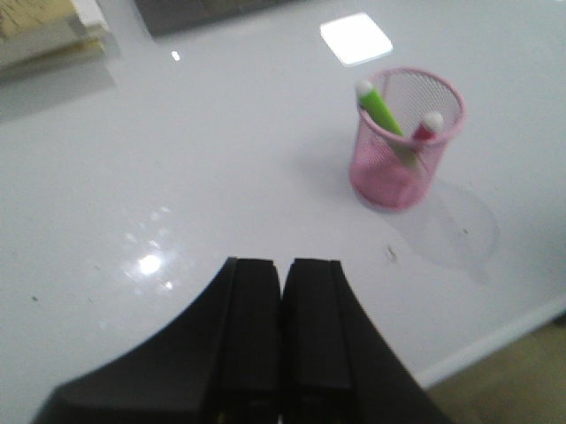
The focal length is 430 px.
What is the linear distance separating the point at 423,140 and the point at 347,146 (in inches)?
5.43

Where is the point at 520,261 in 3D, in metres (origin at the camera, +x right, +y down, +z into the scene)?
(0.209, 0.062, 0.386)

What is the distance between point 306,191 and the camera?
1.425 ft

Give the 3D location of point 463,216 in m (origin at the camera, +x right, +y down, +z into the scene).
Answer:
(0.171, 0.023, 0.413)

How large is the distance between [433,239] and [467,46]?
295mm

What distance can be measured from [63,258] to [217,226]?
0.14 meters

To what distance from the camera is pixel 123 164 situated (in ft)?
1.50

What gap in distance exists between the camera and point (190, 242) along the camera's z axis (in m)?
0.40

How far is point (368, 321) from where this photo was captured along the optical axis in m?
0.09

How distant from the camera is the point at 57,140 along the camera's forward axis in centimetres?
47.7

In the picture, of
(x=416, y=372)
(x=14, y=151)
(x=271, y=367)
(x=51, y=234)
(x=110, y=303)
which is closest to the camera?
(x=271, y=367)

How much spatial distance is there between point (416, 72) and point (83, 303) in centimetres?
34.9

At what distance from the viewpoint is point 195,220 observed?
417mm

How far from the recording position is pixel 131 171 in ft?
1.48

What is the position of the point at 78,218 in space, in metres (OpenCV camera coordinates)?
(-0.197, 0.025, 0.419)

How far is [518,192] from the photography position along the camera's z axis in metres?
0.43

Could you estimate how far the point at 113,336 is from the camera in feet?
1.16

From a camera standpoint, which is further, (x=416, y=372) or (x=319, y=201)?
(x=319, y=201)

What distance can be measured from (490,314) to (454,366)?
0.06m

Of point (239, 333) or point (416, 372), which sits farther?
point (416, 372)

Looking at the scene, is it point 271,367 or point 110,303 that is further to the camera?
point 110,303

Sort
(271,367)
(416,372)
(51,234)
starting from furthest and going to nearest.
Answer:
(51,234), (416,372), (271,367)

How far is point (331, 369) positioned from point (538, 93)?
1.769ft
